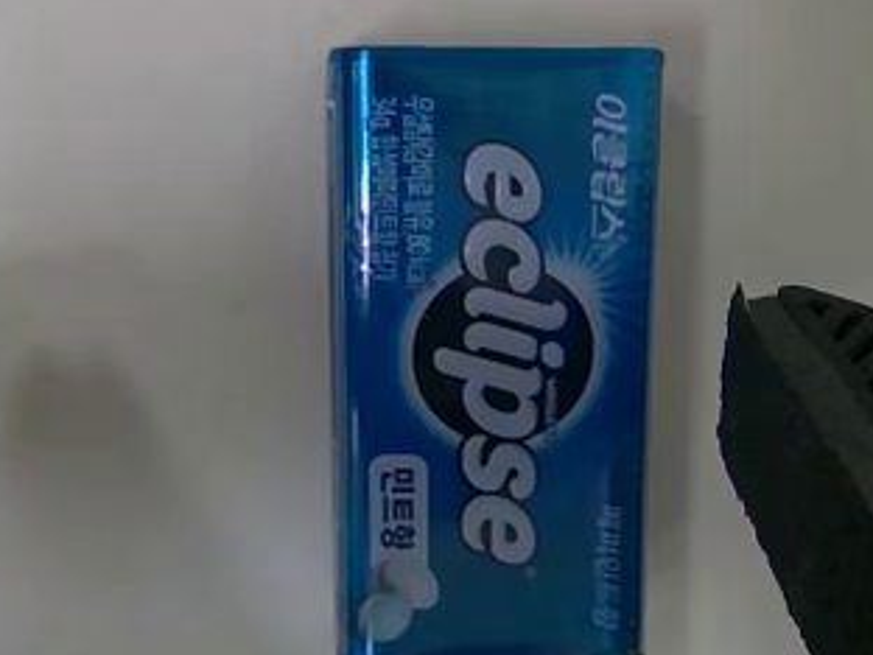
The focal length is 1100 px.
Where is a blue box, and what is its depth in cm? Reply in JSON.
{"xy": [491, 169], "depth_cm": 12.7}
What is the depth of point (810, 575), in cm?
9.3
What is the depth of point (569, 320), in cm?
13.0
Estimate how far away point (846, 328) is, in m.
0.106
